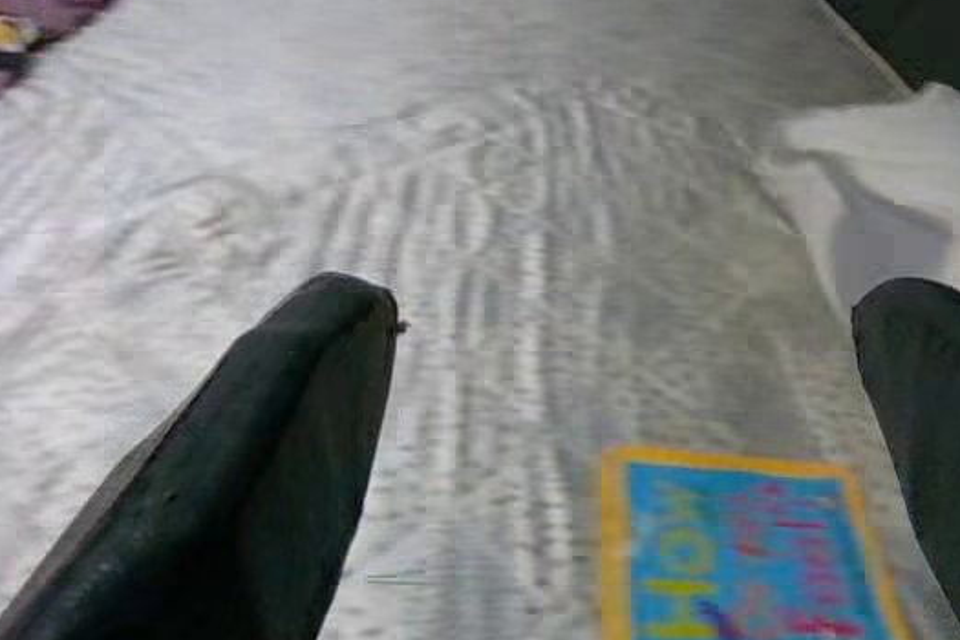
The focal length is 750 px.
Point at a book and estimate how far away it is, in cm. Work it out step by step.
Location: (745, 591)
Opposite edges: (602, 568), (893, 577)
Apparent size = √((893 - 602)² + (577 - 568)²) = 291 px
Physical size ≈ 19.4 cm
Distance = focal length · physical size / apparent size = 750 · 19.4 / 291 = 50.0 cm
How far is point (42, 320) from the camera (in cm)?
61.6
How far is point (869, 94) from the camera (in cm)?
112.5
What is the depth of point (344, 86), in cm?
100.1
